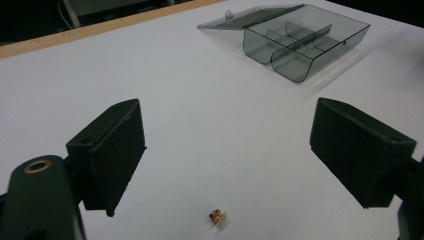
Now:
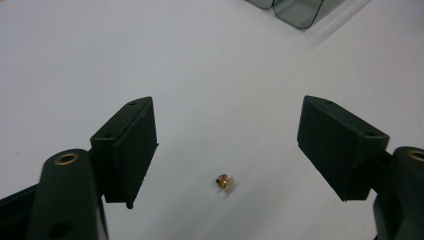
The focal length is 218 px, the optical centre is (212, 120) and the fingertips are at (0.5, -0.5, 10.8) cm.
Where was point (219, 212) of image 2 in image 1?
out of view
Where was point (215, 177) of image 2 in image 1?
[208, 212]
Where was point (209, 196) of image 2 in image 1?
[201, 231]
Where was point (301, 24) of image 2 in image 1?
[296, 78]
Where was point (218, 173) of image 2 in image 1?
[212, 208]
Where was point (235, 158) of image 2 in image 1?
[229, 195]
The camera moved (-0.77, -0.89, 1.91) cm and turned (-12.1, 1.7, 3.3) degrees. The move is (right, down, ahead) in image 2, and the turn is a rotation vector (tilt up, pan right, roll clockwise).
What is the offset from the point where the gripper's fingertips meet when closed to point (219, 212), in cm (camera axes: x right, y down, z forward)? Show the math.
Match in image 1: out of view, so can't triangulate
Estimated depth ~ 16.8 cm
Right of the camera = (x - centre x) * depth / focal length = (219 - 212) * 16.8 / 218 = 0.5 cm
Down from the camera = (y - centre y) * depth / focal length = (212 - 120) * 16.8 / 218 = 7.1 cm
From the fingertips = (right, down, depth) - fingertips = (0.5, 7.1, 16.8) - (0.5, -0.5, 10.8) = (0.0, 7.6, 6.0) cm
Between the fingers? no
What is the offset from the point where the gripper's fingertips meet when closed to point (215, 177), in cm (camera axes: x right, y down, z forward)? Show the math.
Match in image 1: (208, 212)
Lens distortion: small
Corrected for the turn = (208, 212) rotated by (12.1, -1.7, -3.3) degrees = (206, 162)
Disparity in y = 162 - 177 = -15 px
Pixels from centre = 162 - 120 = 42 px
Depth = (focal length * move down - pixels from centre * move ahead) / disparity = (218 * (-0.89) - 42 * 1.91) / (-15) = (-194.02 - 80.22) / (-15) = -274.24 / (-15) = 18.3 cm
Right of the camera = (x - centre x) * depth / focal length = (215 - 212) * 18.3 / 218 = 0.3 cm
Down from the camera = (y - centre y) * depth / focal length = (177 - 120) * 18.3 / 218 = 4.8 cm
From the fingertips = (right, down, depth) - fingertips = (0.3, 4.8, 18.3) - (0.5, -0.5, 10.8) = (-0.2, 5.3, 7.5) cm
Between the fingers? no
